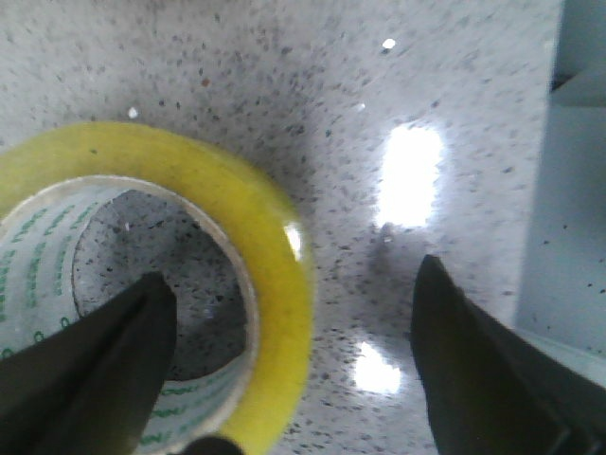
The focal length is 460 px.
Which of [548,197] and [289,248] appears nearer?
[289,248]

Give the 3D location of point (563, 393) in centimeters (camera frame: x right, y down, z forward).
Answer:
(3.8, 2.7, 6.9)

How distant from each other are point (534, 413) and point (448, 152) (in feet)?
0.368

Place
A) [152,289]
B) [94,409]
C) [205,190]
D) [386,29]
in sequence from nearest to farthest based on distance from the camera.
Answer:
[94,409] < [152,289] < [205,190] < [386,29]

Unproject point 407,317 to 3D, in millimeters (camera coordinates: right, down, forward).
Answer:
(38, 41, 171)

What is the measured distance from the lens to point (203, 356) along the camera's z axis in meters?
0.177

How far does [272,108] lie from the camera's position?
0.171 meters

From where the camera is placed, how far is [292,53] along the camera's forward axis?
0.170 metres

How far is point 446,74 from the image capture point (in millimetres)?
166

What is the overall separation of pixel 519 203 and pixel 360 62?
0.076 metres

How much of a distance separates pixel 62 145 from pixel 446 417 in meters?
0.117

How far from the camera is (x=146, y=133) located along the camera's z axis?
0.128 m

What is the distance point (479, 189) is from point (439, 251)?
0.026m

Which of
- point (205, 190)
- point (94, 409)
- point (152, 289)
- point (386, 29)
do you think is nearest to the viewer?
point (94, 409)

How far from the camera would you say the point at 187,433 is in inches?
5.11

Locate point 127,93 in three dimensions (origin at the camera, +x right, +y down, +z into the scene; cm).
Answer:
(-6.6, -4.2, 17.4)

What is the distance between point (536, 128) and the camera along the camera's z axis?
0.540 feet

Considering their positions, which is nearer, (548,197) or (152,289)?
(152,289)

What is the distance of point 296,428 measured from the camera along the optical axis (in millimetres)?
176

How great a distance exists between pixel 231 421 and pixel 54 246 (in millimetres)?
91

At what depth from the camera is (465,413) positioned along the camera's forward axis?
0.087 meters

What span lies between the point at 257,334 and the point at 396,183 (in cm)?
7.7

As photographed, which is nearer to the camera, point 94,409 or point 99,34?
point 94,409
